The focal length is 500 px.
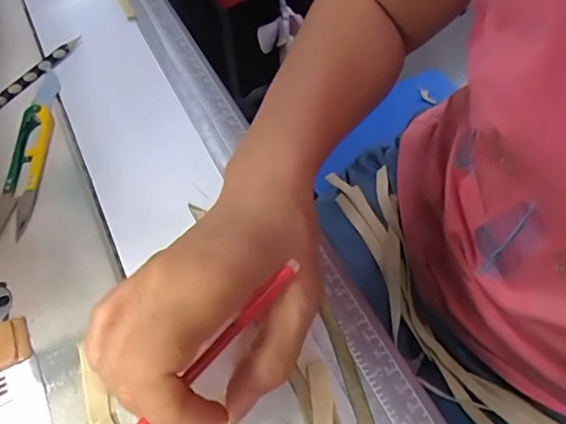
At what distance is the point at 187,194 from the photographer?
0.565 meters

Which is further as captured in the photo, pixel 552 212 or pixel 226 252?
pixel 552 212

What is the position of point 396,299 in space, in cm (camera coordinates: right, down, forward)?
(9.5, 7.3, 42.0)

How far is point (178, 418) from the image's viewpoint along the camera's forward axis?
0.578 ft

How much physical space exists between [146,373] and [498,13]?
228mm

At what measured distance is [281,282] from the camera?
211 millimetres

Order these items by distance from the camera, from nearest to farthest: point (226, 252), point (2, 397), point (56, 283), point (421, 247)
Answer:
point (226, 252), point (2, 397), point (56, 283), point (421, 247)

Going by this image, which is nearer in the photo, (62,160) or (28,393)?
(28,393)

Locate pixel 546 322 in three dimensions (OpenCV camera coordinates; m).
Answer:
(0.153, 0.064, 0.293)

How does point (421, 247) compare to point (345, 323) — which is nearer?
point (345, 323)

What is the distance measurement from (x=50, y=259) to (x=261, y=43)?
83.3 cm

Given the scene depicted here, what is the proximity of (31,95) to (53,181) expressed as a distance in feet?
0.311

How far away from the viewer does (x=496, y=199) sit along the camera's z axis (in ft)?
0.938

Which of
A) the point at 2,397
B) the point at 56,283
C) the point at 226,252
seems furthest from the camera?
the point at 56,283

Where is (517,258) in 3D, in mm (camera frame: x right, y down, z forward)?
(137, 27, 295)

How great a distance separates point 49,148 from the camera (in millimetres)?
336

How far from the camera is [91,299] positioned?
281mm

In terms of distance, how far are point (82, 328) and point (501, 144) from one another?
24.2 cm

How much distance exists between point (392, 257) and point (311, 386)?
211 millimetres

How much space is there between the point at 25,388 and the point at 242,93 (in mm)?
1053

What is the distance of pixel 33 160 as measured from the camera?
1.080 feet

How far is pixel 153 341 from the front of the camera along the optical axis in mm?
176

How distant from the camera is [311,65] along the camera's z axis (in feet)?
1.003
